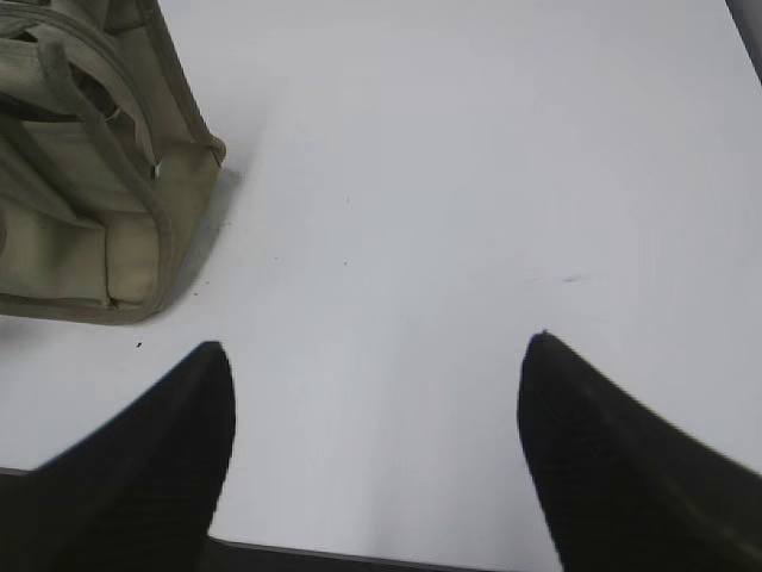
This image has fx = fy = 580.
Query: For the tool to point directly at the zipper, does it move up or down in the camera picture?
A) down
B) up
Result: B)
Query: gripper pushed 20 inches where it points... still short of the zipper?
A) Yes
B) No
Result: B)
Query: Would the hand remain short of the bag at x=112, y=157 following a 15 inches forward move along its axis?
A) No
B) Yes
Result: A)
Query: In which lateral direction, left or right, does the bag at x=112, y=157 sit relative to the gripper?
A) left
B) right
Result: A)
